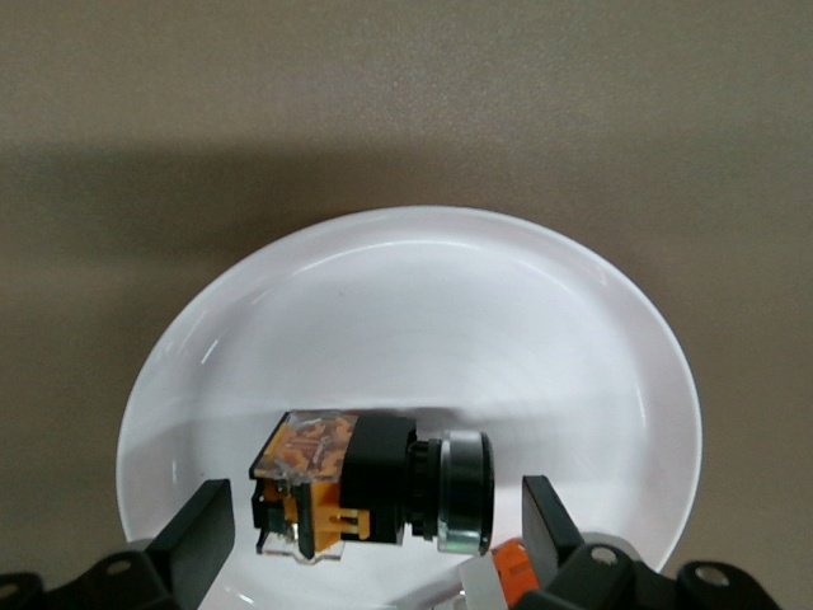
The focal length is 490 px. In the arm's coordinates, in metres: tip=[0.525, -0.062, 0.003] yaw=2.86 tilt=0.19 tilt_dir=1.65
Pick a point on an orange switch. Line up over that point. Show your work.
Orange switch: pixel (370, 483)
Where the gripper would land: (376, 485)
Gap right in the picture ≈ -0.002 m
Gap up in the picture ≈ 0.021 m
Picture right, in the arm's axes = (cos(yaw), sin(yaw)) = (cos(2.86), sin(2.86)) = (-0.961, 0.278)
Picture up, in the arm's axes = (-sin(yaw), cos(yaw)) = (-0.278, -0.961)
Move = gap right × picture right + gap up × picture up = -0.002 × (-0.961, 0.278) + 0.021 × (-0.278, -0.961) = (-0.004, -0.021) m
Target = tip + move = (0.525, -0.062) + (-0.004, -0.021) = (0.521, -0.083) m
Length of the move = √((-0.004)² + (-0.021)²) = 0.021 m
Already lined up (within 0.02 m)? 0.021 ≥ 0.02, so no
